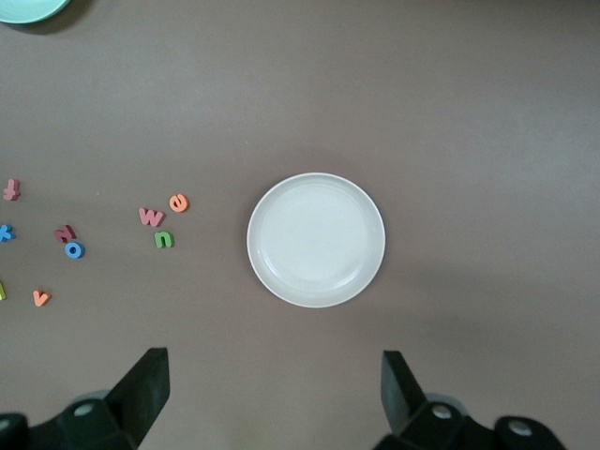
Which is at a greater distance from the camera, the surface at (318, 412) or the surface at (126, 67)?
Farther: the surface at (318, 412)
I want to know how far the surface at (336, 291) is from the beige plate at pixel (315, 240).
approx 83 mm
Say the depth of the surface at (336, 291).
Its depth is about 546 mm.
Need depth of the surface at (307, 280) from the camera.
I'd say 550 mm.
